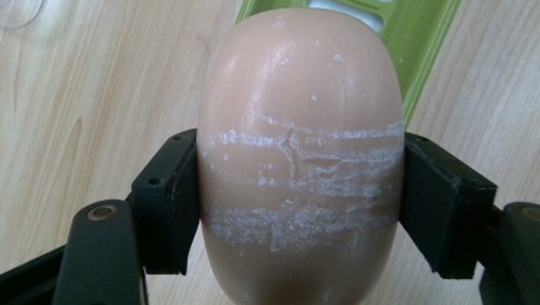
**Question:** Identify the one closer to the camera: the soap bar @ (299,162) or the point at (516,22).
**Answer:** the soap bar @ (299,162)

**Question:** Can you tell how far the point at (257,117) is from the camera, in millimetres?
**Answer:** 77 mm

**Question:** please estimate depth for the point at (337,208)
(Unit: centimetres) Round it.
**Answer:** 8 cm

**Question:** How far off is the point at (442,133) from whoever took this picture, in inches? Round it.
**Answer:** 7 in

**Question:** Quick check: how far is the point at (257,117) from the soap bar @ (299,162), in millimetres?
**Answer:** 15 mm

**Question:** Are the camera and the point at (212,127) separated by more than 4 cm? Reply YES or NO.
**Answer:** YES

